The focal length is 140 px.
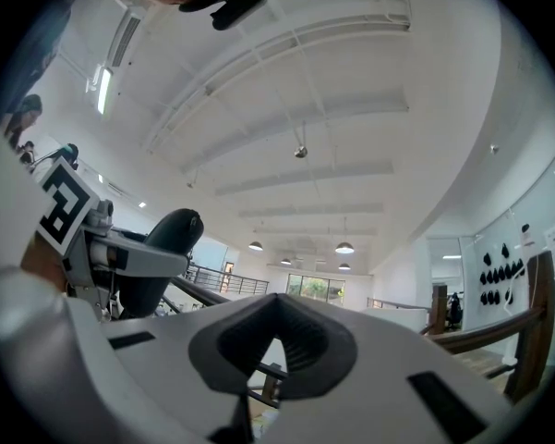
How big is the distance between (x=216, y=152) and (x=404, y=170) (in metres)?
4.359

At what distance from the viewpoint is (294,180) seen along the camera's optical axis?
3801mm

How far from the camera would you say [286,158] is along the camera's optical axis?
3.305m

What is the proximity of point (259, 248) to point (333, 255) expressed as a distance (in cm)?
387.2

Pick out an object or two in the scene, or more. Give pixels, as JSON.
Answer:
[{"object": "held case", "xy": [170, 239]}]

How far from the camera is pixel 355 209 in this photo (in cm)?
422.7

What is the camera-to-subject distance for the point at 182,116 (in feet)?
7.068

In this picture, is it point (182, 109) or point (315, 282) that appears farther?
point (315, 282)

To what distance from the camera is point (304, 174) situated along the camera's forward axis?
3.683 metres

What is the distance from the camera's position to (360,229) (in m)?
5.222

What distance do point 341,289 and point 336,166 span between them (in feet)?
18.957

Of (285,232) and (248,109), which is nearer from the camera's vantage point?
(248,109)

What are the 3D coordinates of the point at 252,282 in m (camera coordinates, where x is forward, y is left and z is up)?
(6.770, 1.294, -3.125)

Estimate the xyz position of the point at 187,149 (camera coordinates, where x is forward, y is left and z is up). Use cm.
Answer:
(330.9, 256.6, 207.2)

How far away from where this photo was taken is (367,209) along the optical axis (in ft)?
13.269

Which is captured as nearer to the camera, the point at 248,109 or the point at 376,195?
the point at 248,109

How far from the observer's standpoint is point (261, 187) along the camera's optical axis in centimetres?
427.7

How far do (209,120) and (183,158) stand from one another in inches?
74.12
